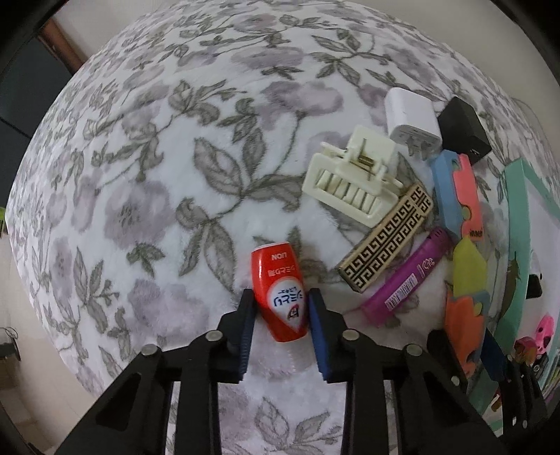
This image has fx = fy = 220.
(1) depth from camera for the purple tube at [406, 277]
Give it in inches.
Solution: about 4.3 inches
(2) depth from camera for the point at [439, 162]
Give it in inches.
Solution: about 4.5 inches
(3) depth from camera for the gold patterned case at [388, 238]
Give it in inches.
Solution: about 4.3 inches
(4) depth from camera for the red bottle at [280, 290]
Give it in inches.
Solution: about 4.1 inches
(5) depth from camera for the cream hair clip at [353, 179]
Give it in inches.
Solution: about 3.5 inches
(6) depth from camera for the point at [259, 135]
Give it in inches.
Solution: about 5.4 inches
